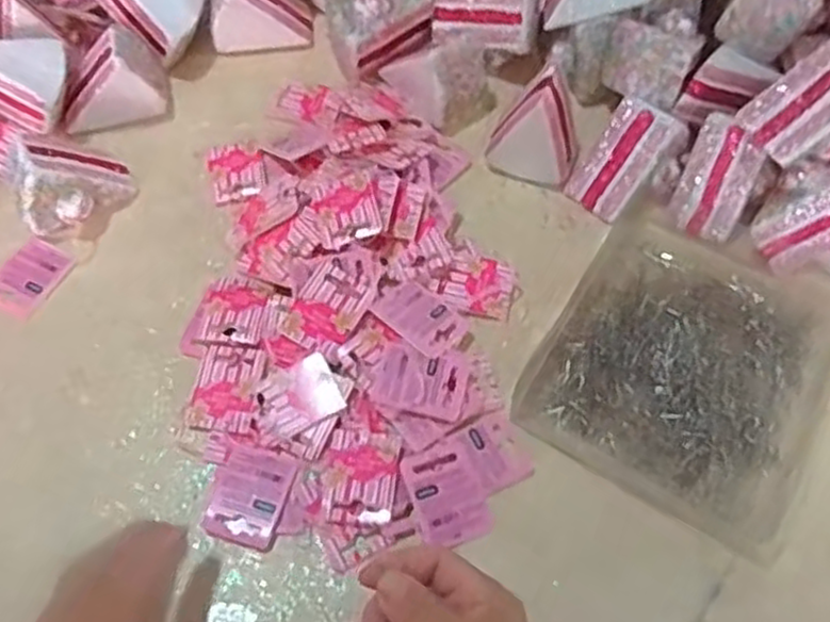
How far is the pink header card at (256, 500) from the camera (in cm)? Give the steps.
Endpoints: (266, 450), (234, 545)
True size ~ 6.6 cm
Apparent size = sqrt((266 - 234)**2 + (545 - 450)**2) = 100 px
Focal length ~ 770 px
Distance = focal length * true size / apparent size = 770 * 6.6 / 100 = 50.8 cm
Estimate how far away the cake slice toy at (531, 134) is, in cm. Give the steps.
Endpoints: (548, 62), (548, 189)
True size ~ 10.0 cm
Apparent size = 189 - 62 = 127 px
Distance = focal length * true size / apparent size = 770 * 10.0 / 127 = 60.6 cm
